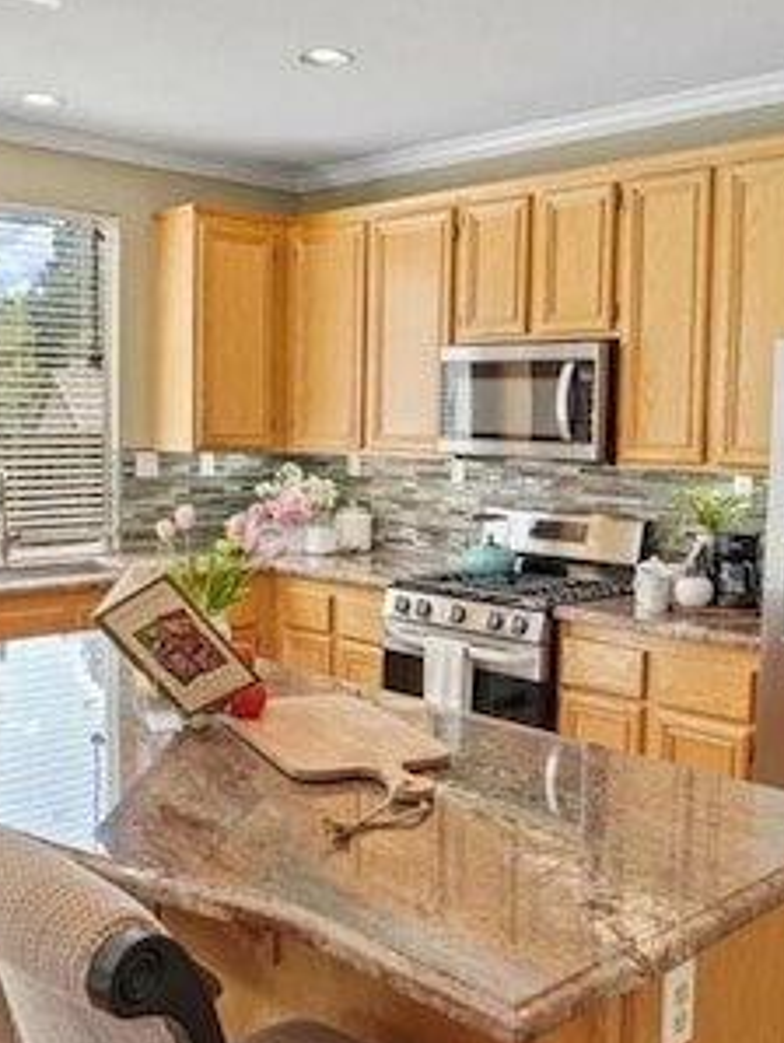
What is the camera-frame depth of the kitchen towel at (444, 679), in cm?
400.0
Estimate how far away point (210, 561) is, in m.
2.367
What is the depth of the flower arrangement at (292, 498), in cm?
525.4
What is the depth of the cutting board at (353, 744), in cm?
202.5
